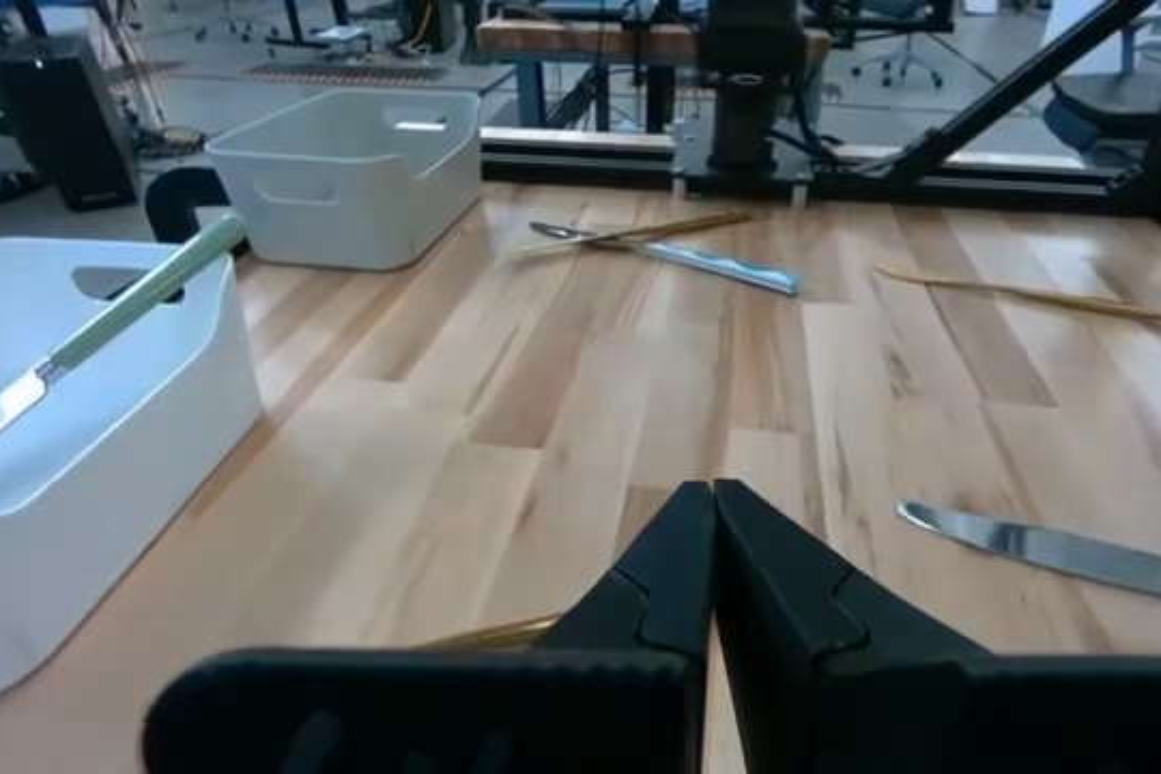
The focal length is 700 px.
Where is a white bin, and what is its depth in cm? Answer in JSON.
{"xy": [351, 173], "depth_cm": 45.6}
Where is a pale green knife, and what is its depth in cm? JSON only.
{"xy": [149, 291], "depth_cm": 30.8}
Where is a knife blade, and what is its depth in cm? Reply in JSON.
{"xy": [1129, 568], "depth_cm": 27.9}
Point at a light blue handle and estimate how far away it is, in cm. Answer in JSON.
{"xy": [770, 278], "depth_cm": 48.0}
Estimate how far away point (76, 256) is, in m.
0.334
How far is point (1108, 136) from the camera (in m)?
2.209
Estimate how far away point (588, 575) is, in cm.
27.5
